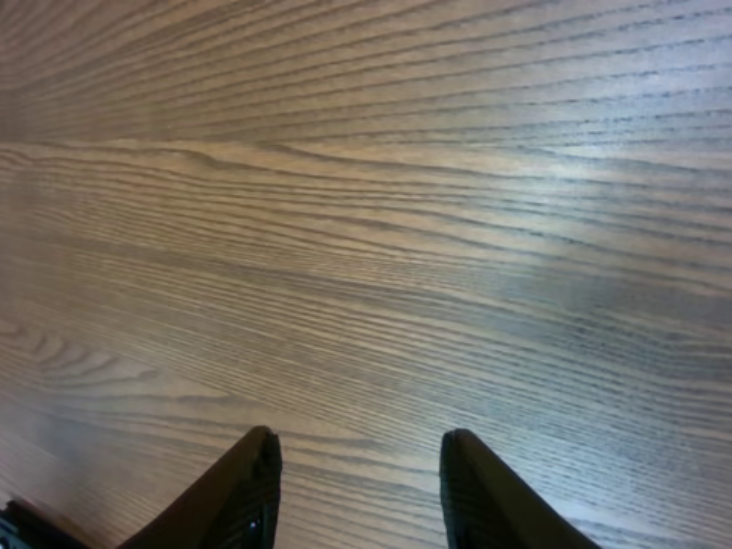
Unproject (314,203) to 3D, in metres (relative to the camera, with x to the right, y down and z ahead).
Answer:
(-0.028, -0.039, 0.272)

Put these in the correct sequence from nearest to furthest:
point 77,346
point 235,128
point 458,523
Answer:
point 458,523 < point 235,128 < point 77,346

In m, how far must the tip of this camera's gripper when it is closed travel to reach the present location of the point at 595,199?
0.163

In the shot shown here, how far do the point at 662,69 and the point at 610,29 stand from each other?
0.025m

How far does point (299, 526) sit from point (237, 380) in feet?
0.342

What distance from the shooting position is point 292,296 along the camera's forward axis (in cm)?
29.1

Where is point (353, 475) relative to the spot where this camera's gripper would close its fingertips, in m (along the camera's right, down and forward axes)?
(-0.006, 0.085, 0.200)

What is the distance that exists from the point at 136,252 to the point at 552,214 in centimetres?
27.8

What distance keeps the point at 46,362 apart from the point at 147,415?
0.131m

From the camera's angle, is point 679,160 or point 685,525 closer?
point 679,160

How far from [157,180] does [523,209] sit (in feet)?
0.773

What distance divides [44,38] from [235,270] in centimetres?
23.3

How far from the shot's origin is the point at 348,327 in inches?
10.89

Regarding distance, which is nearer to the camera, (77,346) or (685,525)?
(685,525)

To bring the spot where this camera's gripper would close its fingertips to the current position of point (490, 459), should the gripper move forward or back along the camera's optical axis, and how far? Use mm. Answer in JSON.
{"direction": "back", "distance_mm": 18}

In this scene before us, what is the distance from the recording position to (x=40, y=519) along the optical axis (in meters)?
0.491

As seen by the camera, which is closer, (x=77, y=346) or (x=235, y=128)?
(x=235, y=128)

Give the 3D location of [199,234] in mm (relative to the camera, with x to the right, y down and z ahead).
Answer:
(-108, -26, 317)

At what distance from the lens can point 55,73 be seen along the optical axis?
0.355 m

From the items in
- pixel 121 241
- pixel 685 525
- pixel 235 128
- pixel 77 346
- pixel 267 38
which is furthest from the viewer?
pixel 77 346

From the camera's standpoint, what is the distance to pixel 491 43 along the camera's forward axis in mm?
215

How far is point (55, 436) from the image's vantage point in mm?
448

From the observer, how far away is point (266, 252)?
0.294 metres

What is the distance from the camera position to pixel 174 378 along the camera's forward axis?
1.163 feet

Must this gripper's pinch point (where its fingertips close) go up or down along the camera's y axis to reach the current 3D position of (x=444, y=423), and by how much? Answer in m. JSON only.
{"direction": "down", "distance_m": 0.043}

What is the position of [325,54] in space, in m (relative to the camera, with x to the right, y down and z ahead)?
(-0.021, -0.113, 0.253)

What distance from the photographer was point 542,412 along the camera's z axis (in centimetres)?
23.5
